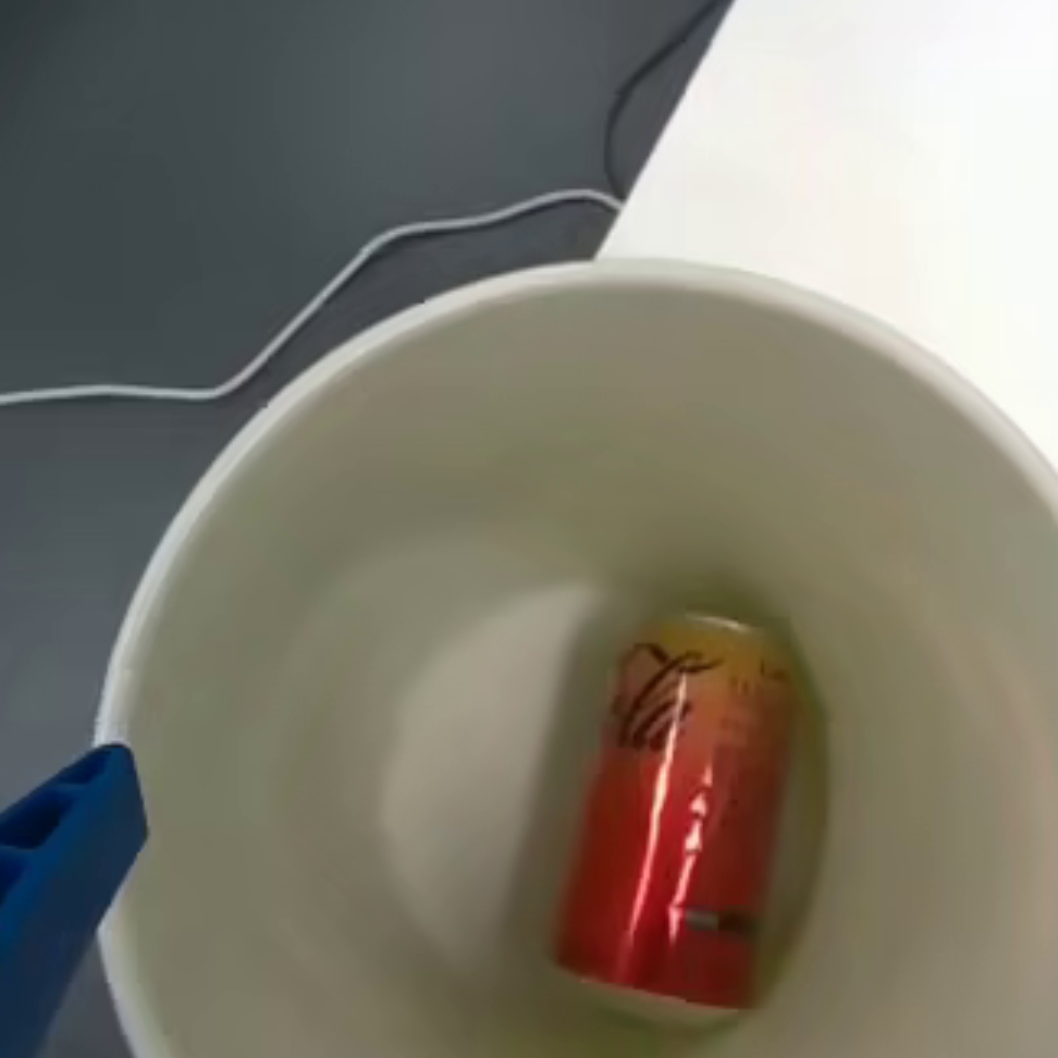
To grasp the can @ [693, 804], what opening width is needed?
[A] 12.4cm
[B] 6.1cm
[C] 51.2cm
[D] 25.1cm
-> B
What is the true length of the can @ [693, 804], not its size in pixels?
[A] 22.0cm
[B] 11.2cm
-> B
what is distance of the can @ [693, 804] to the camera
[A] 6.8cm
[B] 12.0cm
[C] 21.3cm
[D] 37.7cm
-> D
